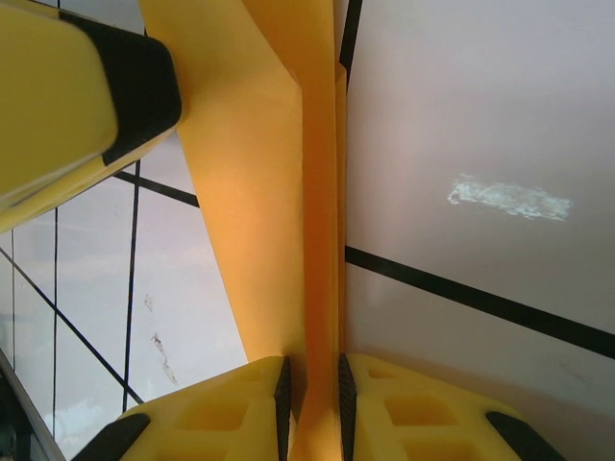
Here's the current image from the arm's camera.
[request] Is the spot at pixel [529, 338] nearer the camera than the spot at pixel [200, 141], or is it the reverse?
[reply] The spot at pixel [529, 338].
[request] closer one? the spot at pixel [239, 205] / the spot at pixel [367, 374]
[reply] The spot at pixel [367, 374].
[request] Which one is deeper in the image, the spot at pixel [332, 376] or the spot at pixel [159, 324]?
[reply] The spot at pixel [159, 324].
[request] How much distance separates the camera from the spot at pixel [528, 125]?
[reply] Approx. 6.7 centimeters.
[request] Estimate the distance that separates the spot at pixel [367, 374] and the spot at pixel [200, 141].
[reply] Approx. 7.2 centimeters.
